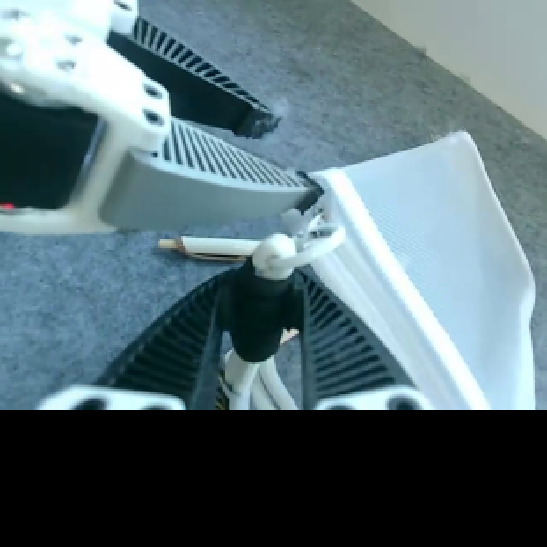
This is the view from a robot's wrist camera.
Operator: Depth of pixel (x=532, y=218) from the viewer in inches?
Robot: 13.3 inches.
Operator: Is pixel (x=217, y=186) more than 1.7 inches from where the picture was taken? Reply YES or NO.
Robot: YES.
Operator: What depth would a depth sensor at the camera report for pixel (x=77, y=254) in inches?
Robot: Somewhere near 8.8 inches.
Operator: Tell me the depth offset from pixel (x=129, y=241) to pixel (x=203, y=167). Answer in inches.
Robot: About -5.3 inches.
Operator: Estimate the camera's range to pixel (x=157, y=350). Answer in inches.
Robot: Depth: 3.4 inches.
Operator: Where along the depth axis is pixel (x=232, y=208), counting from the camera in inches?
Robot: About 4.3 inches from the camera.
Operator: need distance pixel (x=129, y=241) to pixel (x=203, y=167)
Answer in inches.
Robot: It's about 6.2 inches.
